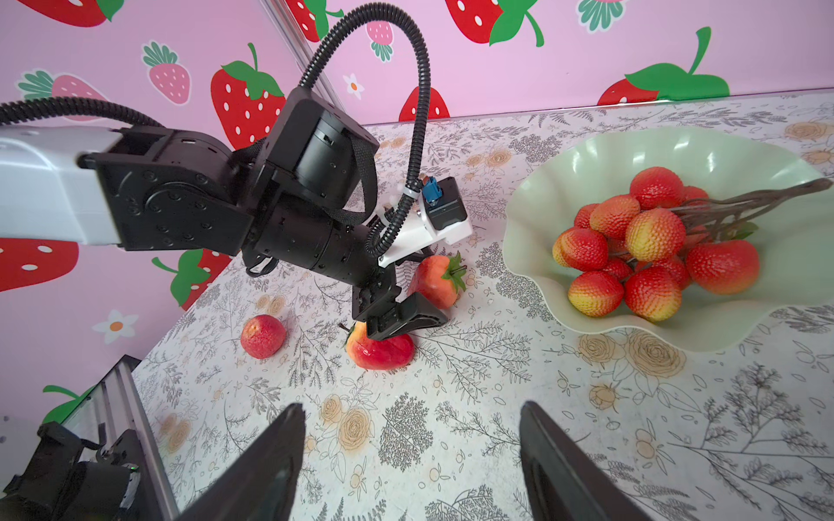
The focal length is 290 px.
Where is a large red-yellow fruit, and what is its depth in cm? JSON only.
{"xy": [722, 265], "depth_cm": 21.4}
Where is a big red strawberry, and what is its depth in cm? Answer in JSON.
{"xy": [488, 22], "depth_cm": 48.2}
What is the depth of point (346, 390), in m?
0.343
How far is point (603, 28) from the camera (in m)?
0.407
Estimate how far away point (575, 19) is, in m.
0.416
